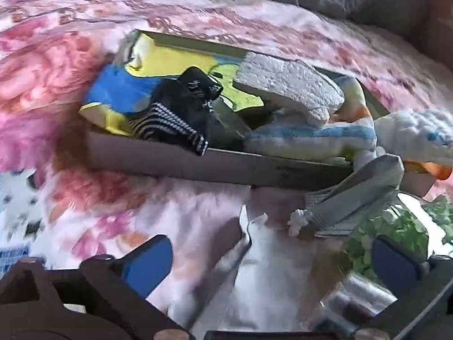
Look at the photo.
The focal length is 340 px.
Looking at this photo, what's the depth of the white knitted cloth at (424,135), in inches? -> 11.4 in.
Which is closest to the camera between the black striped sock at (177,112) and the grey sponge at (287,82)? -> The black striped sock.
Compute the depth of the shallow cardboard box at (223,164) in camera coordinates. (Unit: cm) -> 27.1 cm.
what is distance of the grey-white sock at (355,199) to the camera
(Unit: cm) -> 25.2 cm.
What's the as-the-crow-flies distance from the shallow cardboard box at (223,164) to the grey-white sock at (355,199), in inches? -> 4.2 in.
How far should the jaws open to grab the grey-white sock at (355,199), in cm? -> 3.4 cm.
